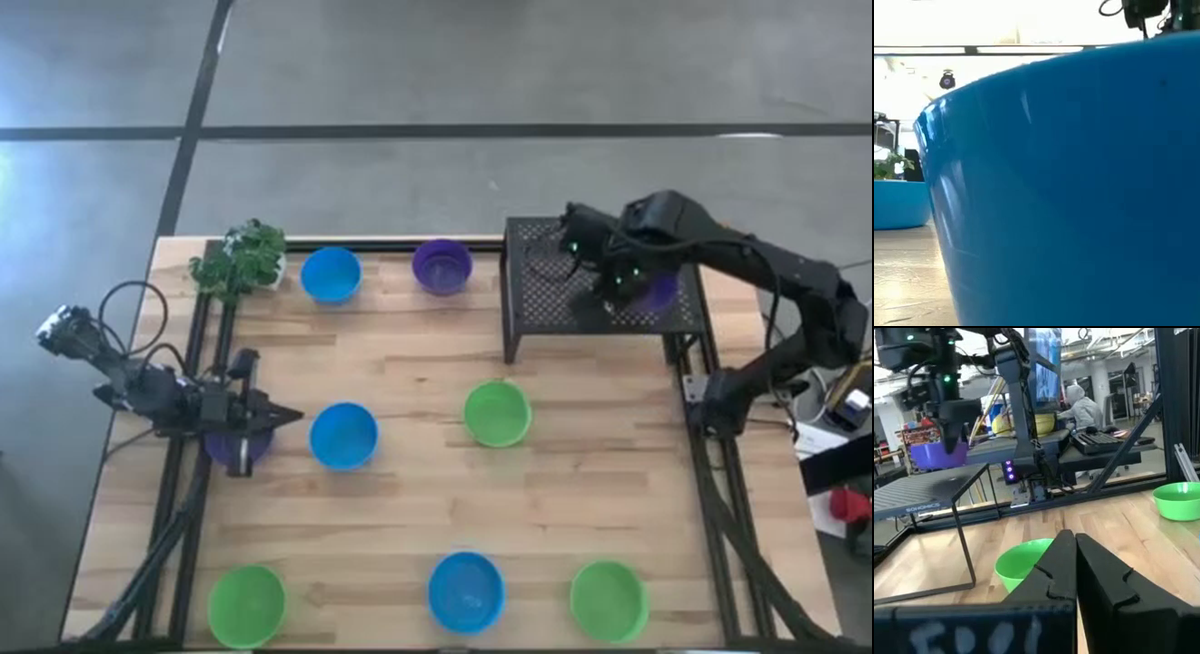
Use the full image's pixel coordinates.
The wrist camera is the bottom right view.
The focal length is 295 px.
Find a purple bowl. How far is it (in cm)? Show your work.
Location: (936, 452)
Endpoints: (911, 457), (967, 453)
Size in the image = sqrt((967 - 911)^2 + (457 - 453)^2) = 56 px
Actual size ≈ 10.5 cm
Depth = focal length * actual size / size in the image = 295 * 10.5 / 56 = 55.3 cm
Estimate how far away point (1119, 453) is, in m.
0.751
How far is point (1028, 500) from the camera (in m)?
0.791
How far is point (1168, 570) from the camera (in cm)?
41.3
